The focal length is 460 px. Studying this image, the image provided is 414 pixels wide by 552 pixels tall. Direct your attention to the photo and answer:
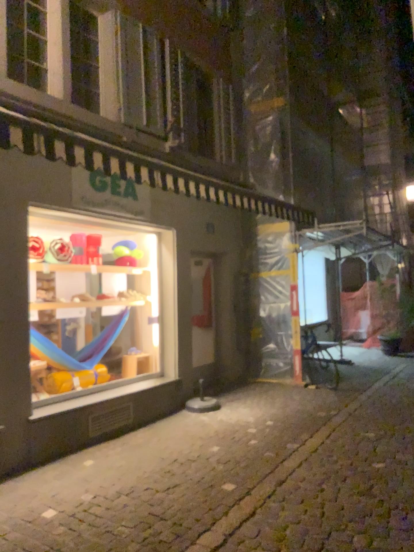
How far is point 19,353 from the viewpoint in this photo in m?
4.23

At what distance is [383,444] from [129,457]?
2.45 meters

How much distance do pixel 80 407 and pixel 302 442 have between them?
2269mm

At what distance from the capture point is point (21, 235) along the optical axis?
4.30m

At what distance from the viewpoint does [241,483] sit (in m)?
3.80

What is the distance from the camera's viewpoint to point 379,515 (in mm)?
3223

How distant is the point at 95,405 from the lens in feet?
15.9

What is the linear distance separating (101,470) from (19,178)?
276 centimetres

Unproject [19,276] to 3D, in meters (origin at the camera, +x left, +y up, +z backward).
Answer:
(1.72, -0.06, -4.28)

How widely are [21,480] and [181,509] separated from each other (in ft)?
4.77

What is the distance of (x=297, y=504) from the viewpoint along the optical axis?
3416mm

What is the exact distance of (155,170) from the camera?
4.01 meters

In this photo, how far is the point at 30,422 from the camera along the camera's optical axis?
4238mm

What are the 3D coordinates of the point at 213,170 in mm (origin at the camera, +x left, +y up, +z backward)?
(-76, 1024, -4770)

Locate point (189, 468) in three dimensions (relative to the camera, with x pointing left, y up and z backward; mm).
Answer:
(144, -1750, -4102)

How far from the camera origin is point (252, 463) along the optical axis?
4.18m
